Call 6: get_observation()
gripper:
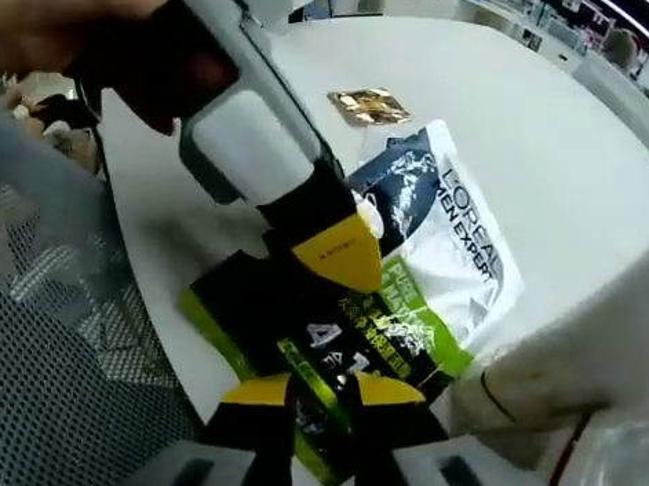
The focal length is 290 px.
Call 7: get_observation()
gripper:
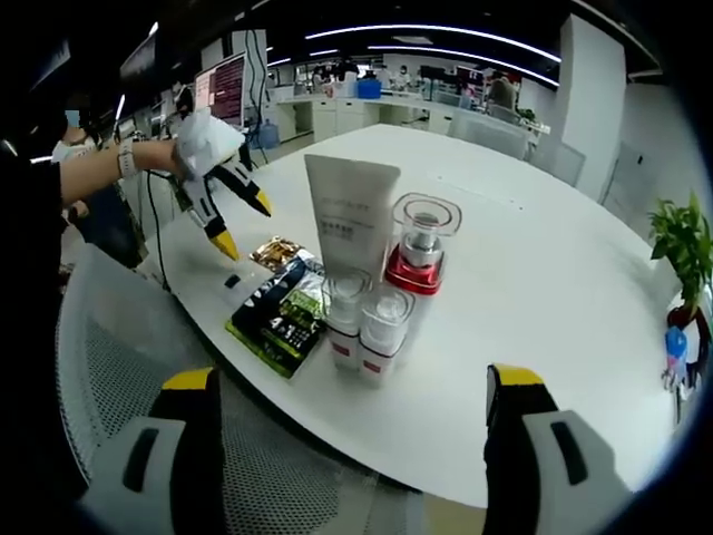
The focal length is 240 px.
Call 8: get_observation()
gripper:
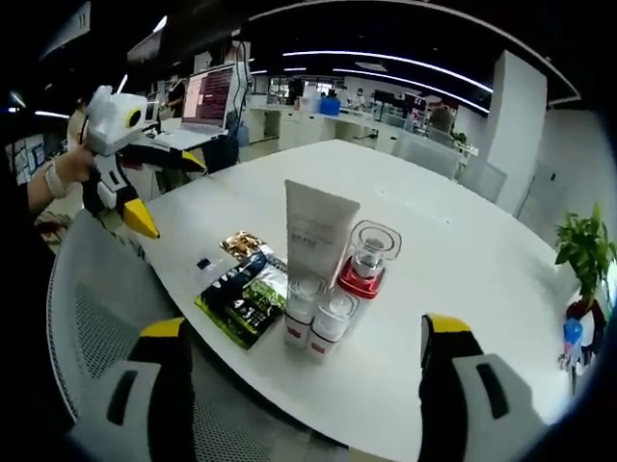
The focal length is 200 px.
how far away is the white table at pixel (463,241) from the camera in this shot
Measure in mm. about 433 millimeters
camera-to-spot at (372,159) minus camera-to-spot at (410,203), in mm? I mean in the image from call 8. about 331 millimeters
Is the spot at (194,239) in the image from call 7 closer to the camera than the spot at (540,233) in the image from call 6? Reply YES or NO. NO
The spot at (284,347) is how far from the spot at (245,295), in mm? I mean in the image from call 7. about 99 millimeters
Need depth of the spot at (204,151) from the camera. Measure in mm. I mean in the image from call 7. about 193 millimeters
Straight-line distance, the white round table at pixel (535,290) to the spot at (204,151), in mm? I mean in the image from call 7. about 479 millimeters
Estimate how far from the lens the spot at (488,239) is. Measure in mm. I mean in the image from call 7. about 367 millimeters
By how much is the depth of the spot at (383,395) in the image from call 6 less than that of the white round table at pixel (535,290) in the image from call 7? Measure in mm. 197 millimeters
